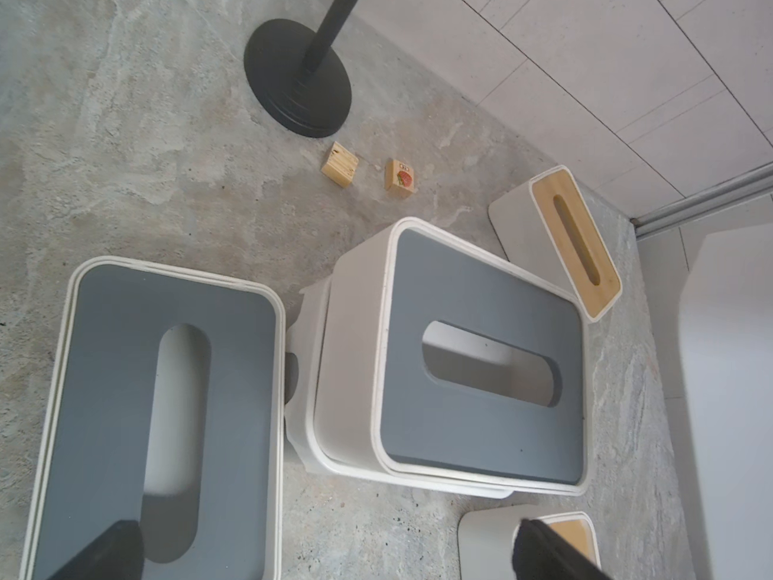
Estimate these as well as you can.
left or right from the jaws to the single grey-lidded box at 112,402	left
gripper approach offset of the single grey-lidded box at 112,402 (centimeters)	10
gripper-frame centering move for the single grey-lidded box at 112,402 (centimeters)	11 left, 5 down
